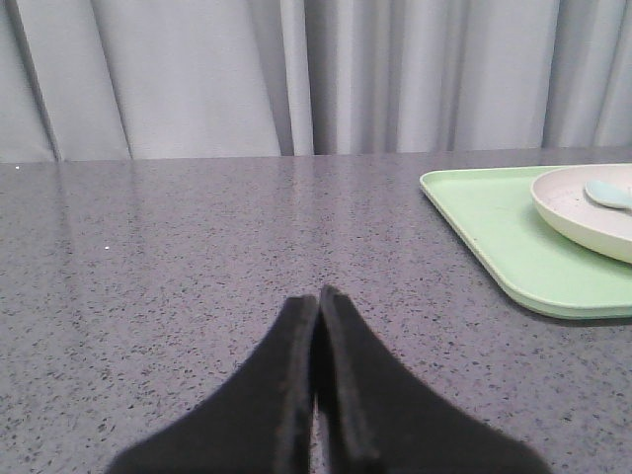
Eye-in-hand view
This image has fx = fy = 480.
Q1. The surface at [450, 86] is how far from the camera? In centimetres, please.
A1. roughly 65.2 centimetres

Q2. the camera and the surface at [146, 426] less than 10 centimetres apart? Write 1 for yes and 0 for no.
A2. 0

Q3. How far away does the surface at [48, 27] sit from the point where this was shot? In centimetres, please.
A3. roughly 56.5 centimetres

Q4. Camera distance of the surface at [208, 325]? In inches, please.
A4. roughly 11.0 inches

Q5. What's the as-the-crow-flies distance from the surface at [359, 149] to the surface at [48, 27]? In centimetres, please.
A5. roughly 40.4 centimetres

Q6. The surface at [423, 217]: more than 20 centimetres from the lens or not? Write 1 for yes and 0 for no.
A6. 1

